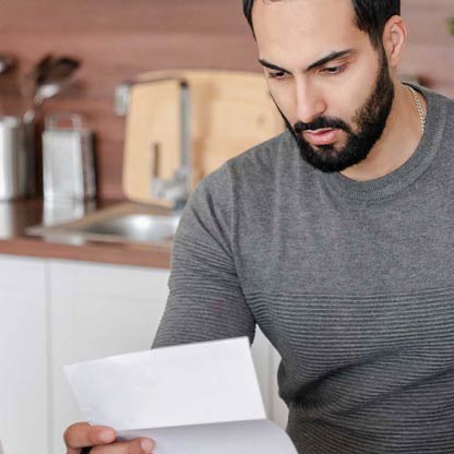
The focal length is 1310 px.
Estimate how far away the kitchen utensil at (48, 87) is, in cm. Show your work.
Opposite edges: (76, 57), (29, 119)
Real span ≈ 18.4 cm
Span in pixels = √((76 − 29)² + (119 − 57)²) = 78 px
Depth = focal length × real span / span in pixels = 1310 × 18.4 / 78 = 309.0 cm
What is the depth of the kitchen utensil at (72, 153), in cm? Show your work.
Opposite edges: (67, 113), (71, 205)
Real span ≈ 21.6 cm
Span in pixels = √((71 − 67)² + (205 − 113)²) = 92 px
Depth = focal length × real span / span in pixels = 1310 × 21.6 / 92 = 307.6 cm
